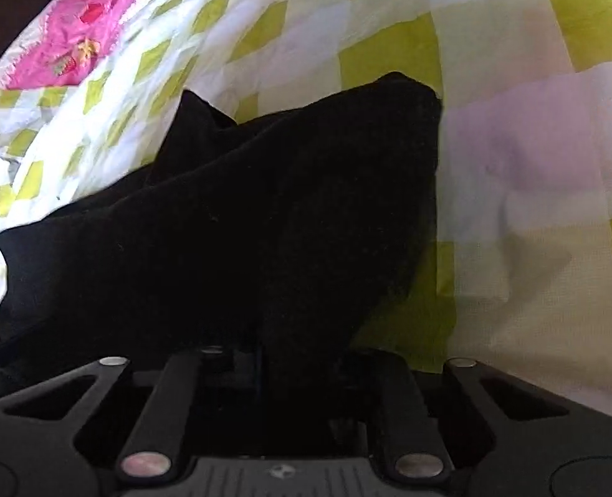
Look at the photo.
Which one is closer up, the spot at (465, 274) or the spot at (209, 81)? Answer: The spot at (465, 274).
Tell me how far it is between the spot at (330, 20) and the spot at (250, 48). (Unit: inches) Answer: About 3.0in.
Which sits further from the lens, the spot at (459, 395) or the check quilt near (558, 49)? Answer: The check quilt near (558, 49).
